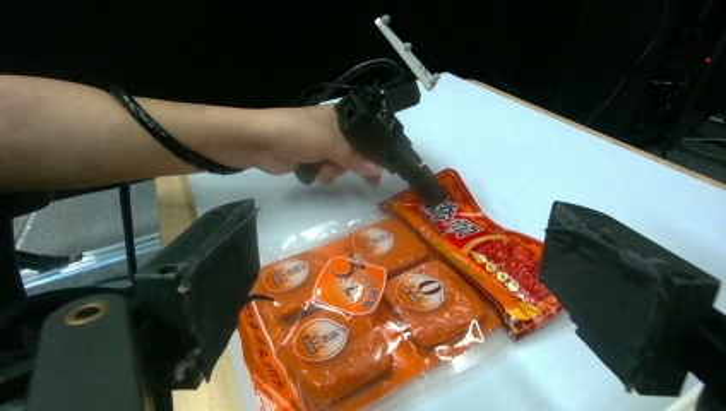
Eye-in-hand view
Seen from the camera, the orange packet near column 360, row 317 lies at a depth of 26.9 centimetres.
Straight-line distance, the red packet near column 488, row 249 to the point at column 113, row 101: 33.9 centimetres.
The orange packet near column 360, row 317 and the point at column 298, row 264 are 7.8 centimetres apart.
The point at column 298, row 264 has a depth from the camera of 31.7 centimetres.
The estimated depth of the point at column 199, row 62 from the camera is 114.3 centimetres.
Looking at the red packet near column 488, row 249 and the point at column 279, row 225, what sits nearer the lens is the red packet near column 488, row 249.
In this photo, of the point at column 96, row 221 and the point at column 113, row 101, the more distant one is the point at column 96, row 221.
